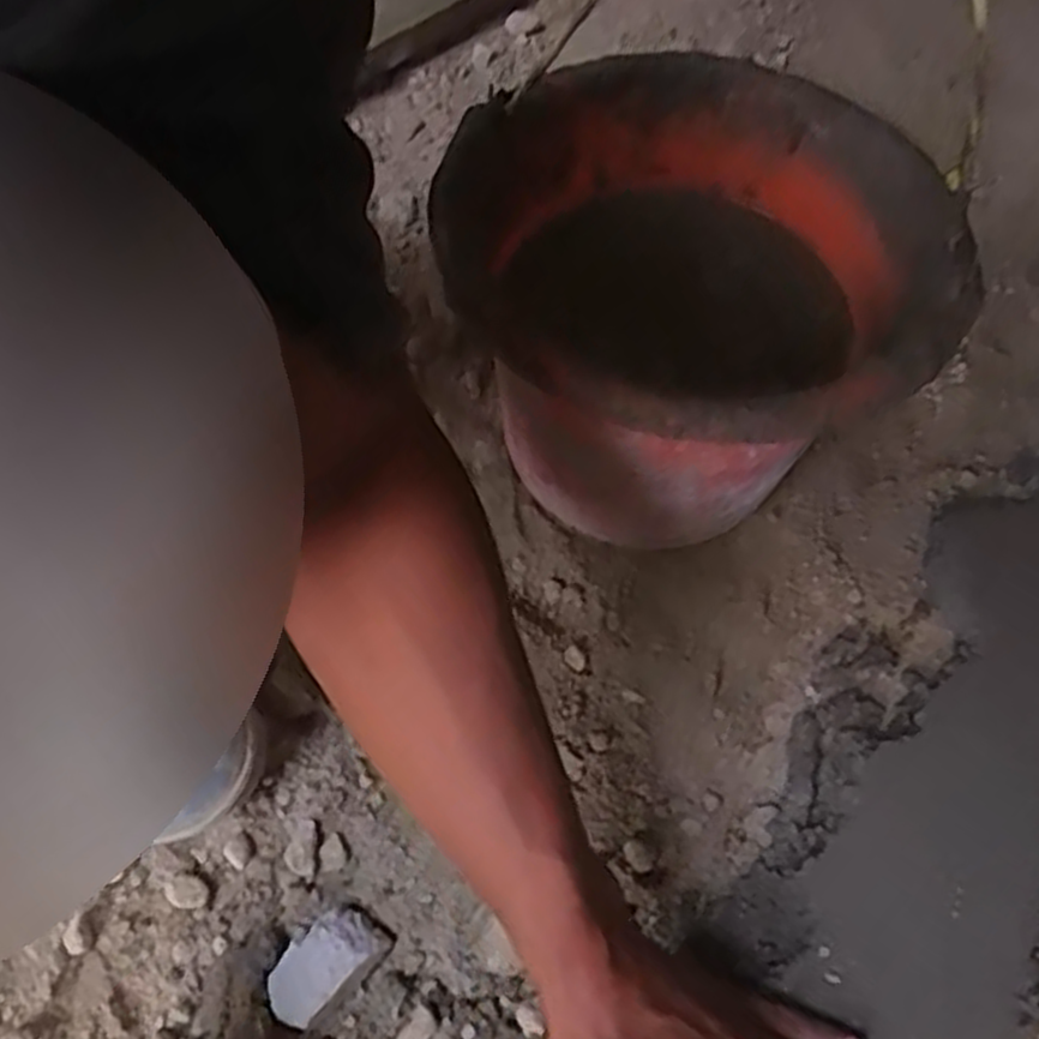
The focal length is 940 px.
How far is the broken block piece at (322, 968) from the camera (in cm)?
44.7
